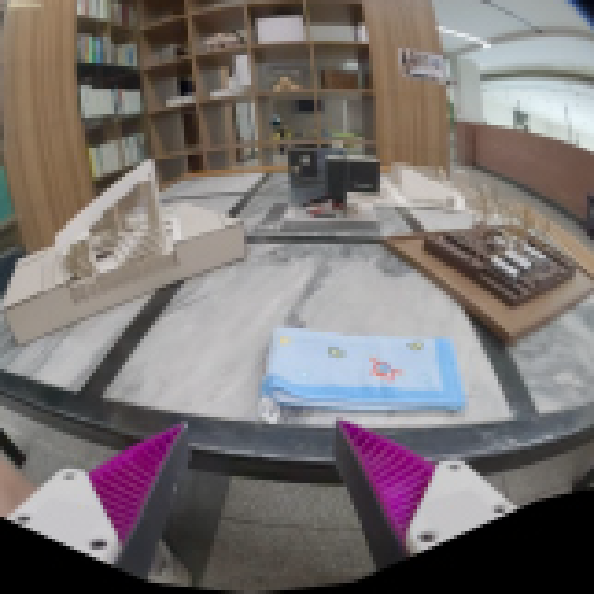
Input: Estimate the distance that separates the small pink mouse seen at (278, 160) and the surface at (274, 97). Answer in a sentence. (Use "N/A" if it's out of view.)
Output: N/A
Input: i need the depth for the surface at (5, 167)
Answer in a sentence.
Output: The surface at (5, 167) has a depth from the camera of 110.5 cm.
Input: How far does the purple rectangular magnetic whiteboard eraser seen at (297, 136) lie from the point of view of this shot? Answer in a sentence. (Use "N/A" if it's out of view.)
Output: N/A
Input: In this picture, how far from the camera is the grey marbled table seen at (190, 341)? Answer in a sentence. (Use "N/A" if it's out of view.)
Output: The depth of the grey marbled table seen at (190, 341) is 47.2 cm.
Input: quick q: the light blue towel seen at (367, 370) under 90 cm from the cam? True or false? (Use "N/A" if it's out of view.)
Output: True.
